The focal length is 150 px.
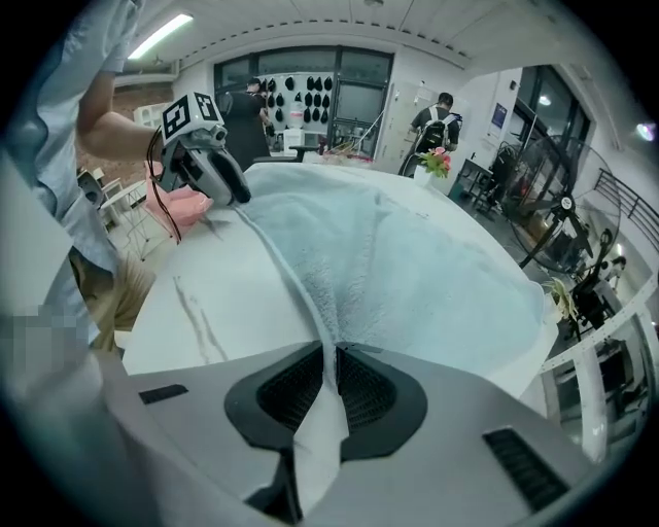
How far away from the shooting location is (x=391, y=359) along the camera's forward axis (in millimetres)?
74

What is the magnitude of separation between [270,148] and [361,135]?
1.875 m

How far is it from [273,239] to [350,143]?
133.38 inches

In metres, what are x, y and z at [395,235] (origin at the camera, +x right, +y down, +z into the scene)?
(0.095, -0.046, 0.215)

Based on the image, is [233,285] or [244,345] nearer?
[244,345]

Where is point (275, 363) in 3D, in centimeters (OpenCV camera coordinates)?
(-2.9, 5.1, 7.1)

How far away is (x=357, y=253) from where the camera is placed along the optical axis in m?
0.178

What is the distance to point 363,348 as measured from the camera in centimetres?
9.2

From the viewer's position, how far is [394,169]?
2.216 metres

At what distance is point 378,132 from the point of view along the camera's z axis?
231.3 cm

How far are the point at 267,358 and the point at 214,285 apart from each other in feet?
0.359

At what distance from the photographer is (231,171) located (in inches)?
8.62

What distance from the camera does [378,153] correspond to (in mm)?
2181

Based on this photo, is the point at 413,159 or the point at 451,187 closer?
the point at 413,159

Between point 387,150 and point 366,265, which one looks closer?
point 366,265

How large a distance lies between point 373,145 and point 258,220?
3.380 metres

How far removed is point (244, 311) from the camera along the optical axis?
12.9 centimetres

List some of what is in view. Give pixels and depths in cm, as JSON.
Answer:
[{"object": "towel", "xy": [412, 268], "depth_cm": 17.2}]
